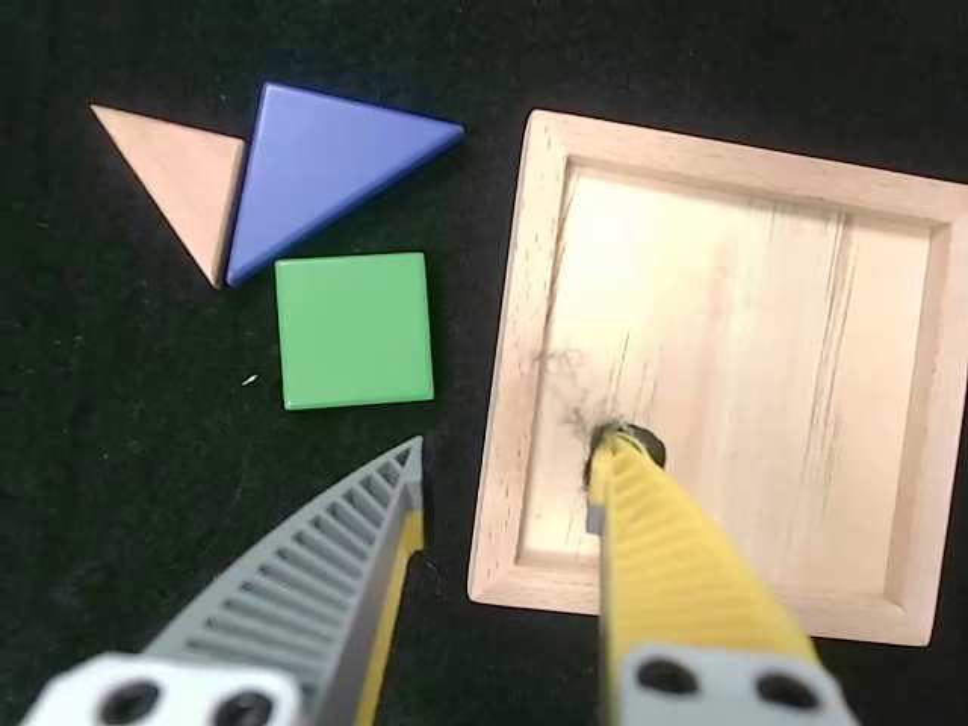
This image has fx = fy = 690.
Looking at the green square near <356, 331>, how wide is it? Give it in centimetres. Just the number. 3.5
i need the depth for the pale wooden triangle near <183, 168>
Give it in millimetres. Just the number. 161
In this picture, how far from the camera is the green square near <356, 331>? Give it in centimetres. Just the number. 16.1
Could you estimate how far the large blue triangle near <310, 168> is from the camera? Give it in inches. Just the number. 6.3
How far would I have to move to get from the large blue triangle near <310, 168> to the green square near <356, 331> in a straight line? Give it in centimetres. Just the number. 4.0
